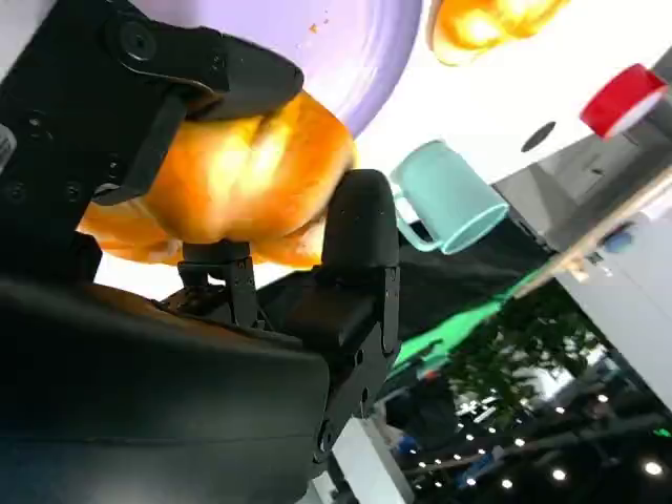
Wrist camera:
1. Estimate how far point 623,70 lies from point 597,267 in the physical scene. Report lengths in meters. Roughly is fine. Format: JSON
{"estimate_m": 1.9}
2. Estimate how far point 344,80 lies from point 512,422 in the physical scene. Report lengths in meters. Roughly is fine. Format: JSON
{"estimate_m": 4.7}
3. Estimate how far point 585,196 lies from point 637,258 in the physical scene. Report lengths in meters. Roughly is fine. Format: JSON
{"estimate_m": 0.4}
